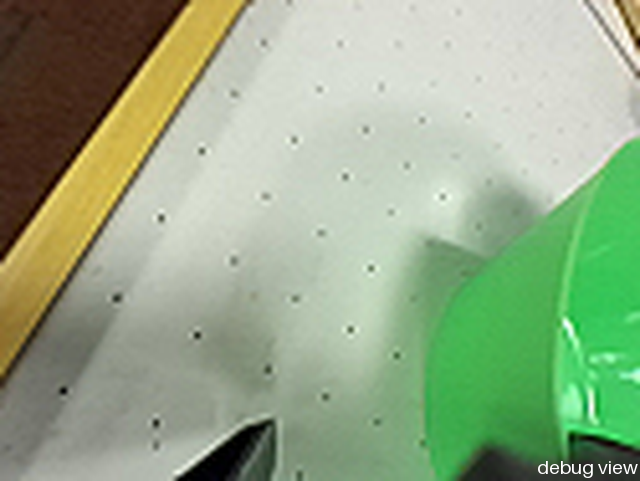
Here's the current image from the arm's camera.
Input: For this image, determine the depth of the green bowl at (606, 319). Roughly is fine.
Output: 227 mm
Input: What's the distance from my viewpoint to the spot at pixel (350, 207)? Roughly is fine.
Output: 178 mm
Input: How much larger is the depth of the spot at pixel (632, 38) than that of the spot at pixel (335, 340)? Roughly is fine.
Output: 201 mm
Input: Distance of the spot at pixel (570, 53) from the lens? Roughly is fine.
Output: 307 mm
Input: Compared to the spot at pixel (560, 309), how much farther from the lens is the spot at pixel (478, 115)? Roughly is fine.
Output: 121 mm
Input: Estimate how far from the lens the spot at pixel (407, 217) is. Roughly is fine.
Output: 194 mm
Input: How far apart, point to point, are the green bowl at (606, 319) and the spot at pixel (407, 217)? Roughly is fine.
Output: 122 mm
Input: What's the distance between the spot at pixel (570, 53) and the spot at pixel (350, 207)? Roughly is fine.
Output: 233 mm
